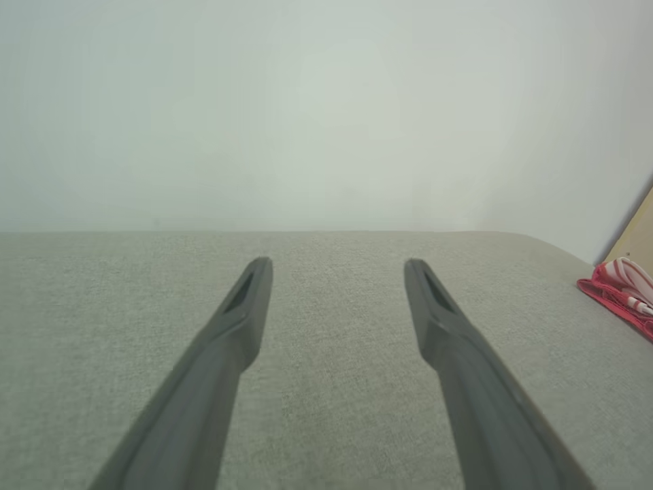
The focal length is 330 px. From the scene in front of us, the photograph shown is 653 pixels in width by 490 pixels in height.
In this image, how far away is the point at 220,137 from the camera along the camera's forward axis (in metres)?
0.438

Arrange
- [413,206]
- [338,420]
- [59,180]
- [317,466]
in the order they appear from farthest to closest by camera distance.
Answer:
[413,206] → [59,180] → [338,420] → [317,466]

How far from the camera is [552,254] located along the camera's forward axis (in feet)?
1.615

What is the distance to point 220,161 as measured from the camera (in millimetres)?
452

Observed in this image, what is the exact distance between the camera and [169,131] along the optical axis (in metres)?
0.410

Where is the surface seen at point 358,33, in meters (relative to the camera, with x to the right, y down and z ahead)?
(0.044, -0.289, 0.455)

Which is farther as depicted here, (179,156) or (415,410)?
(179,156)

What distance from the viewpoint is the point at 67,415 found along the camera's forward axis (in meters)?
0.125

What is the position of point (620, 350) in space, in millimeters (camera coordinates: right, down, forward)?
(255, 91, 270)

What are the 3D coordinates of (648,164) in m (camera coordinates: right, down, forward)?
(0.945, -0.237, 0.932)

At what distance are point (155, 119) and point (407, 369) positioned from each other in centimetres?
39.5

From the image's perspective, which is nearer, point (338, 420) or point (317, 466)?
point (317, 466)

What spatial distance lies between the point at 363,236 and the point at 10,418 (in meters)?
0.328

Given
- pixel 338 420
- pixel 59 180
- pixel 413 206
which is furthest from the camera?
pixel 413 206

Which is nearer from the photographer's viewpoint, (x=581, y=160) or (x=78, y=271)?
(x=78, y=271)

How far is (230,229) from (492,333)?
38.2 cm

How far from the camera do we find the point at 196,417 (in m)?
0.061

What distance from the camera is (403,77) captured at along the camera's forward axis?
512 millimetres

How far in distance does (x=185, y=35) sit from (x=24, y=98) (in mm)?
180

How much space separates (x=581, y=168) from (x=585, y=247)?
328mm

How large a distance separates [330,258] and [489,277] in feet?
0.568

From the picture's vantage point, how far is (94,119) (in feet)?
1.216

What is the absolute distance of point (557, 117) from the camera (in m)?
0.685
